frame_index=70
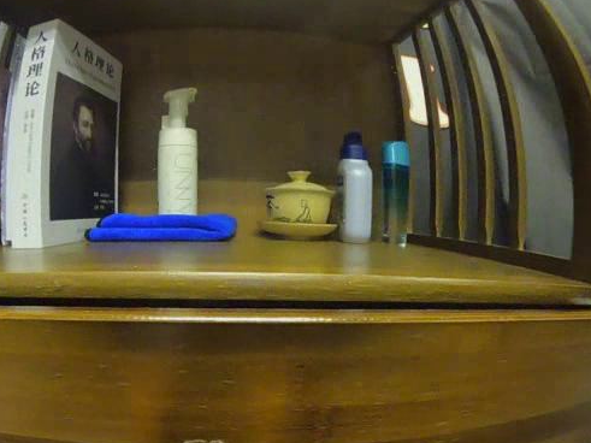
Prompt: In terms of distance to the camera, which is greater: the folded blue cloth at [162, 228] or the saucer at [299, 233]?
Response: the saucer

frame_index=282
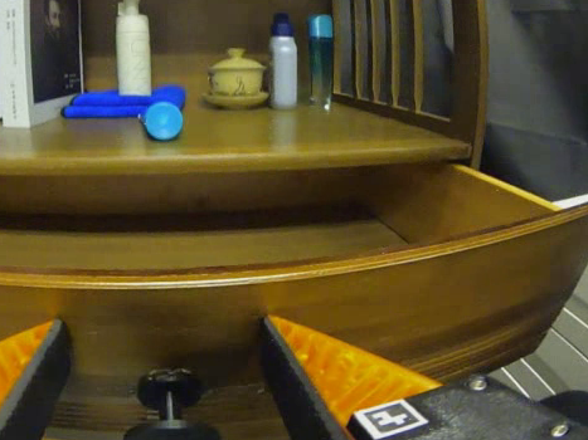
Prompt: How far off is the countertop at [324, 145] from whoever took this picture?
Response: 0.327 meters

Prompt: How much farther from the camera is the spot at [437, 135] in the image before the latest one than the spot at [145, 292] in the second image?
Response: 0.325 meters

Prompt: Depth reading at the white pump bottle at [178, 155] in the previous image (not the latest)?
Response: 0.401 meters

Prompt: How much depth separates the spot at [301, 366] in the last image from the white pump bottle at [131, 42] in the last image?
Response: 0.301 meters

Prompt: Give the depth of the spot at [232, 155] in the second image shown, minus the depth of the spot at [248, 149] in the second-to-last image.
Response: -0.242 meters

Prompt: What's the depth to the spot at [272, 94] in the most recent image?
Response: 0.501 meters

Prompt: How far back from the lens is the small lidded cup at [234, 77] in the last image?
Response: 0.464 meters

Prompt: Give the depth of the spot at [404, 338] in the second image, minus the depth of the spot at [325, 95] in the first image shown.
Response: -0.361 meters

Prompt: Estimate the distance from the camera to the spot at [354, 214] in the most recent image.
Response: 0.489 meters

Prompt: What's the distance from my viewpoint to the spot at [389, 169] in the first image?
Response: 0.463 meters

